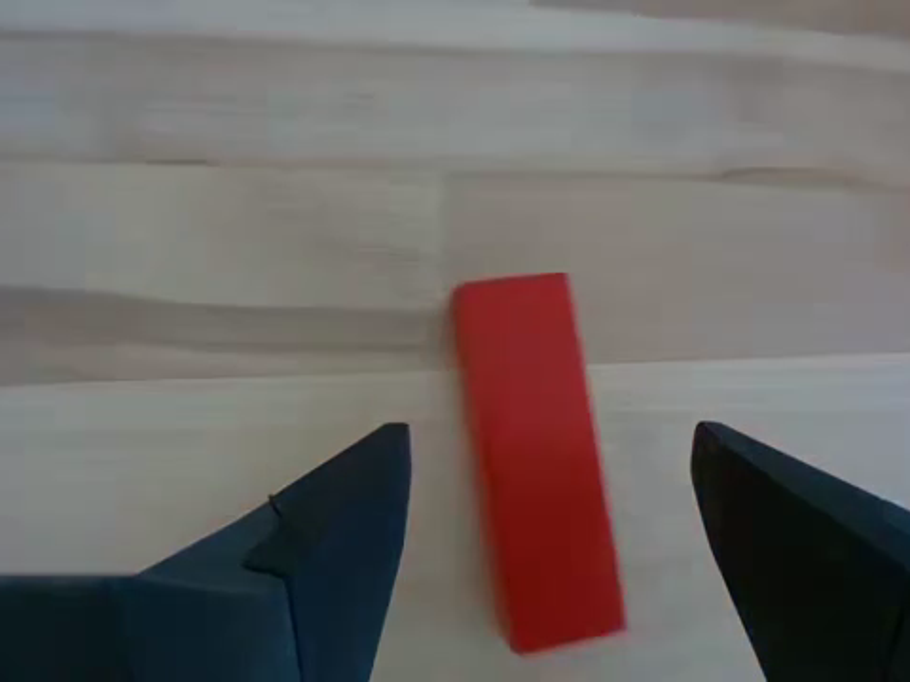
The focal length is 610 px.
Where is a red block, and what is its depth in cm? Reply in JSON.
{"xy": [535, 455], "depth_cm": 13.0}
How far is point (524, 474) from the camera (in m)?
0.128
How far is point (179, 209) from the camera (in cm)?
12.7
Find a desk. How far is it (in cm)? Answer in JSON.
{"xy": [160, 228], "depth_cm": 12.5}
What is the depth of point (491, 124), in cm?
15.2
